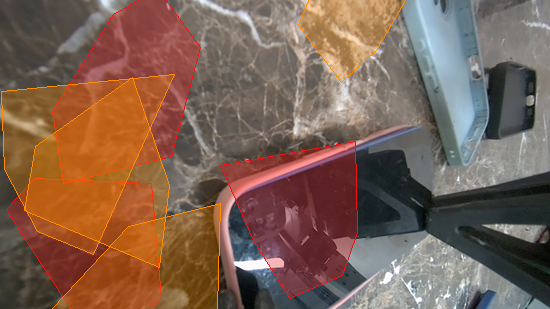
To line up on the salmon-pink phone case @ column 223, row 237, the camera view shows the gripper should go up.
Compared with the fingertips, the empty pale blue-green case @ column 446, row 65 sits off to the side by 17 centimetres right.
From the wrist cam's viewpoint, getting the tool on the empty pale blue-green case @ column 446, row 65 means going up.
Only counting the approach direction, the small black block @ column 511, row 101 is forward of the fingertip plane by 19 centimetres.
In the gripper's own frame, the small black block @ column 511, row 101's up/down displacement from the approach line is 4 centimetres up.
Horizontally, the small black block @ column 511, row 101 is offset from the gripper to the right.
